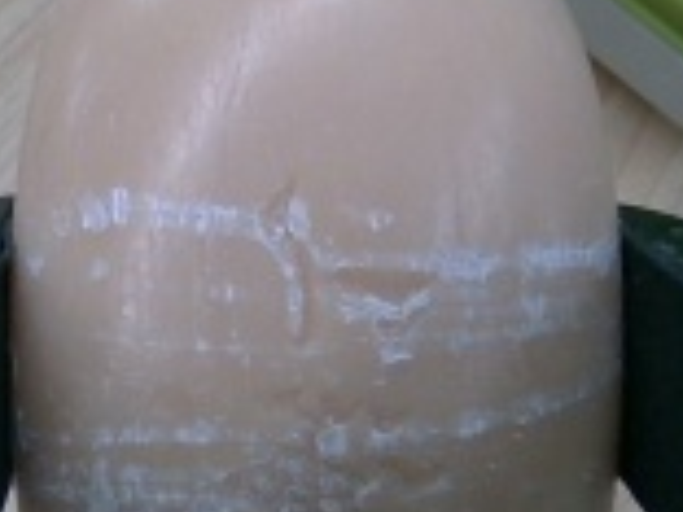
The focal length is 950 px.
Depth estimate for pixel (242, 470), please. Measure in mm. 71
Along the viewing direction, how far away is pixel (159, 260)? Measure in mm. 71
Would pixel (628, 260) be more than 40 mm from the camera in this shot? Yep
I'm wondering how far pixel (15, 352) is from pixel (466, 492). Measure in mm. 39
